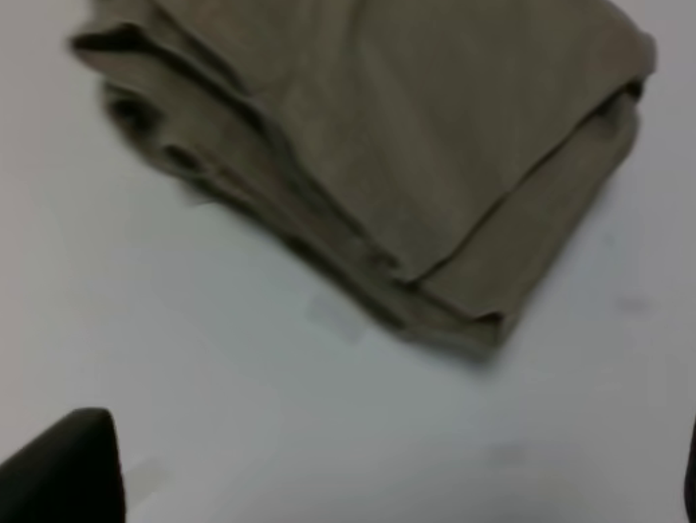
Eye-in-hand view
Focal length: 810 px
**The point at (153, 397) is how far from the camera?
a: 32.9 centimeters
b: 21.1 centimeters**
a

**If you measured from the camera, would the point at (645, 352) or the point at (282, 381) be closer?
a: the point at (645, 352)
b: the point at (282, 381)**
b

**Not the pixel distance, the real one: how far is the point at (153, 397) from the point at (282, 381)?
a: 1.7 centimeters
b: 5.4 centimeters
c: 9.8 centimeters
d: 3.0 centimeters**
b

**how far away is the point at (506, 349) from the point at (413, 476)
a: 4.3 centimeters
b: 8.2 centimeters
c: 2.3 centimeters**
b

